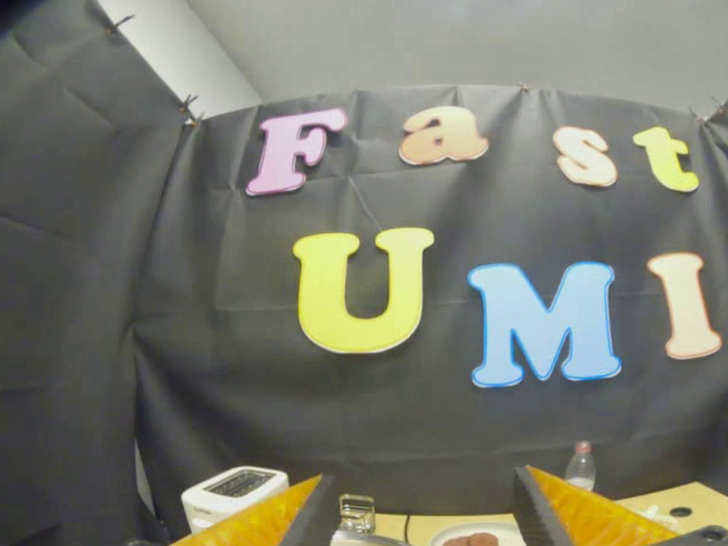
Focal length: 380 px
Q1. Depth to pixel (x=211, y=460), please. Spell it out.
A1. eighty-one centimetres

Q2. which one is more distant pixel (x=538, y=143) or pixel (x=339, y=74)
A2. pixel (x=339, y=74)

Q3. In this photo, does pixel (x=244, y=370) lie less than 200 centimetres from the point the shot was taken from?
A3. yes

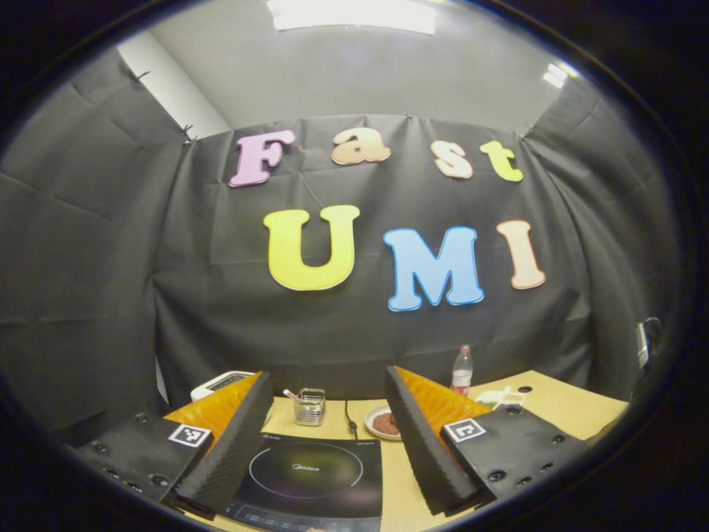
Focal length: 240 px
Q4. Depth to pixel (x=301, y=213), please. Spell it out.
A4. eighty-four centimetres

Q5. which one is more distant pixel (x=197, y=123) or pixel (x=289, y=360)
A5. pixel (x=197, y=123)

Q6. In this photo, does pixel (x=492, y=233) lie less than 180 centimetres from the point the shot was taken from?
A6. yes

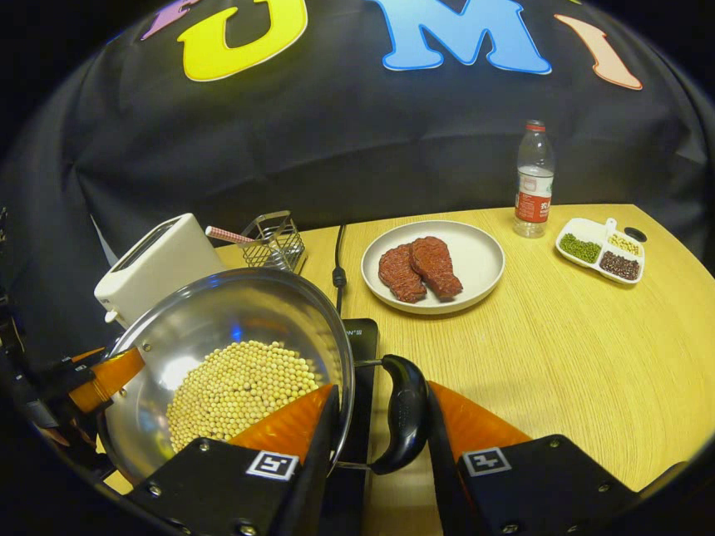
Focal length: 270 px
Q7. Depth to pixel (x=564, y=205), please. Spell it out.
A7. forty-six centimetres

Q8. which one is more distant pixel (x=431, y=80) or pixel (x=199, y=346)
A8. pixel (x=431, y=80)

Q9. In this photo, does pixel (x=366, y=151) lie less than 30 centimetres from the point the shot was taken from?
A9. no

